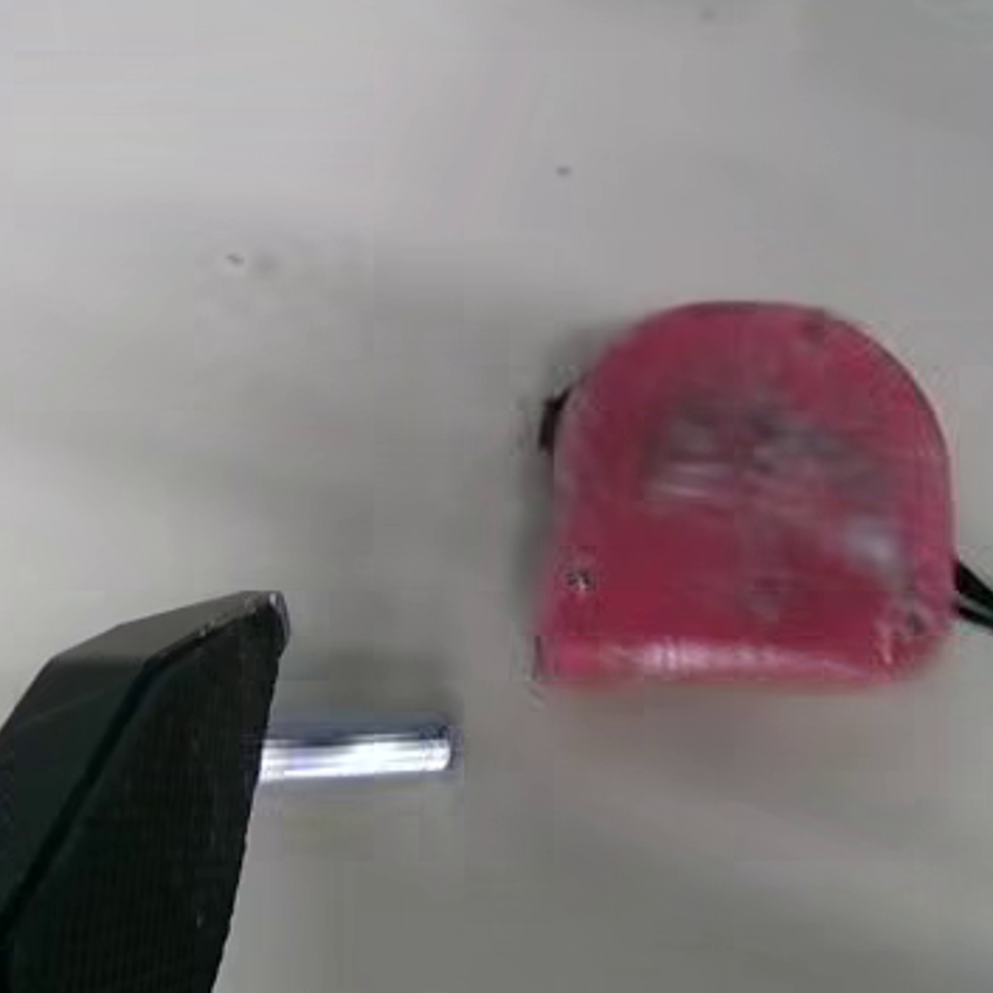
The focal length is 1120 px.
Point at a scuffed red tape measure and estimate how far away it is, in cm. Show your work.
Location: (752, 459)
Edge pixels: (556, 491), (950, 495)
Apparent size = √((950 − 556)² + (495 − 491)²) = 394 px
True size ≈ 5.3 cm
Depth = focal length × true size ÷ apparent size = 1120 × 5.3 ÷ 394 = 15.1 cm
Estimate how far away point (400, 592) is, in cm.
15.8
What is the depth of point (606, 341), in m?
0.175
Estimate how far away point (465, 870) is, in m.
0.142
